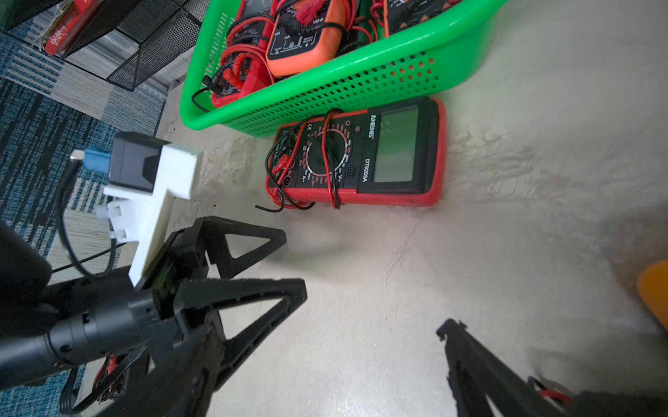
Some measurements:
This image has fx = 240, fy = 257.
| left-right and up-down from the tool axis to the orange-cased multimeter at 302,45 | 2.8 centimeters to the left, 11.6 centimeters up |
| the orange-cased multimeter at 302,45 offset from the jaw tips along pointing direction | 20.0 centimeters |
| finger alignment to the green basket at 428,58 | 7.1 centimeters to the right, 10.2 centimeters up |
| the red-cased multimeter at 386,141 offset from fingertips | 4.8 centimeters to the right, 4.3 centimeters up, 14.8 centimeters forward |
